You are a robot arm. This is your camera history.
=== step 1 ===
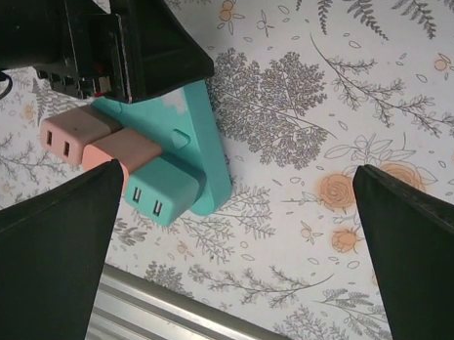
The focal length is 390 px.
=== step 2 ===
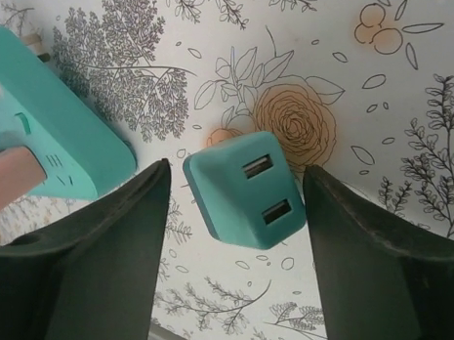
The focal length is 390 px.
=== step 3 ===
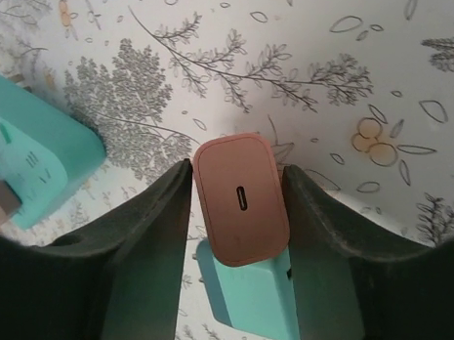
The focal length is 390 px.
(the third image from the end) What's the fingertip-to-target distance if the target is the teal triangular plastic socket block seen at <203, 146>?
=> I estimate 0.145 m.
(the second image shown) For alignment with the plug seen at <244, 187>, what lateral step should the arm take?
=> Approximately 0.003 m to the right.
